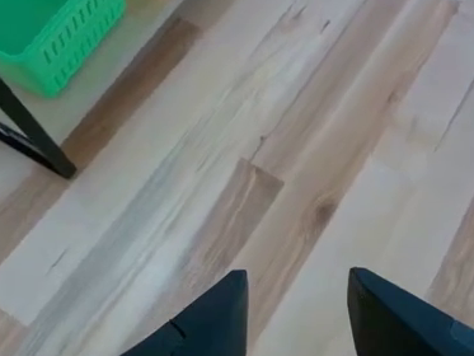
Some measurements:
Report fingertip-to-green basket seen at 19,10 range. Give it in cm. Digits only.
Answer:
33.5
